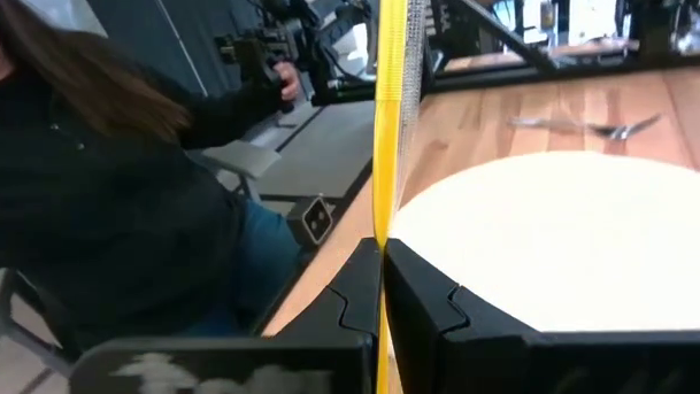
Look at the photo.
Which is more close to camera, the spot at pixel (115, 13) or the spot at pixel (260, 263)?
spot at pixel (260, 263)
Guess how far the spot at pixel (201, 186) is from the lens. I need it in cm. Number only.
68.7
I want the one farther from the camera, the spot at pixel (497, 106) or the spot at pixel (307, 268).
spot at pixel (497, 106)
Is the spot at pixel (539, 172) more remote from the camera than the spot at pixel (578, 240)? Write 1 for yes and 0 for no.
1
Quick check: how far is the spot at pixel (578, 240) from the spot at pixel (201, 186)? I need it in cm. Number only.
59.6
